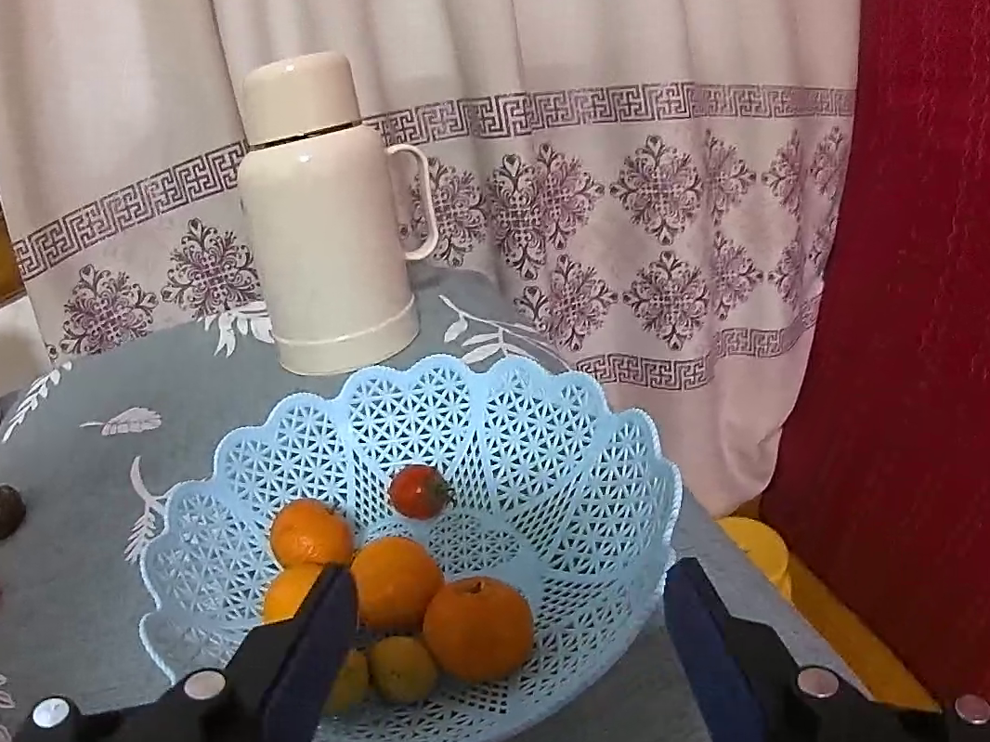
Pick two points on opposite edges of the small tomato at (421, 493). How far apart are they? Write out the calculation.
True span ≈ 3.0 cm
Edges: (388, 493), (449, 493)
Span in the image = 449 - 388 = 61 px
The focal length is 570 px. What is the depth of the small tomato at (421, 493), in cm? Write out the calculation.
Depth = focal length · true span / span in the image = 570 · 3.0 / 61 = 28.0 cm
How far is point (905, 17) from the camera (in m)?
0.599
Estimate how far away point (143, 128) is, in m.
0.488
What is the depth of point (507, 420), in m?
0.289
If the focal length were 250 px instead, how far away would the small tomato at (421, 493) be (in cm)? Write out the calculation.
Depth = focal length · true span / span in the image = 250 · 3.0 / 61 = 12.3 cm
